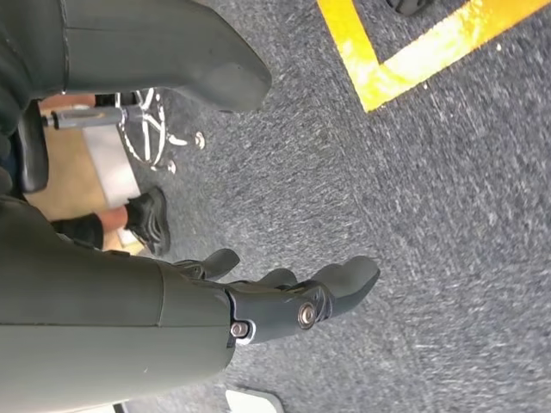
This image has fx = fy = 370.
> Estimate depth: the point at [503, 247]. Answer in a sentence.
Its depth is about 62.7 centimeters.
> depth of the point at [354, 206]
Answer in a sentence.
Its depth is about 84.3 centimeters.
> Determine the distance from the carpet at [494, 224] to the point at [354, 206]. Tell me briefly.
Somewhere around 29.1 centimeters.
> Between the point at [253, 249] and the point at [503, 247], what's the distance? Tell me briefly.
73.2 centimeters or so.
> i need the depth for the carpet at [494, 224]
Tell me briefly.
Depth: 62.7 centimeters.
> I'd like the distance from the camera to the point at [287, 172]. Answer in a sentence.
It's about 97.5 centimeters away.
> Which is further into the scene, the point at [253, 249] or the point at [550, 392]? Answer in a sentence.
The point at [253, 249] is more distant.
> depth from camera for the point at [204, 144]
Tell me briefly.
Approximately 123.3 centimeters.
